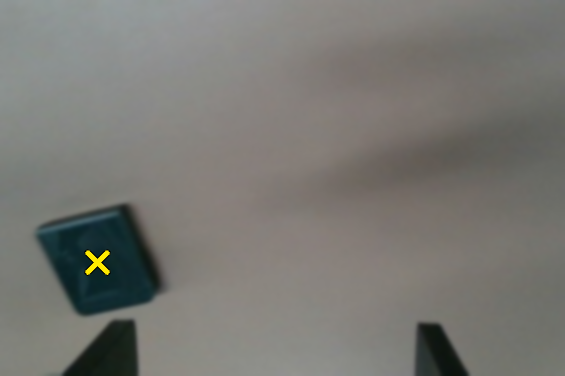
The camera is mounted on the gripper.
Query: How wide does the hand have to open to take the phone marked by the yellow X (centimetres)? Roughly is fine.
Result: about 8 cm
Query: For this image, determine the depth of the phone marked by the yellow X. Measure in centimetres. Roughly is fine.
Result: about 38 cm
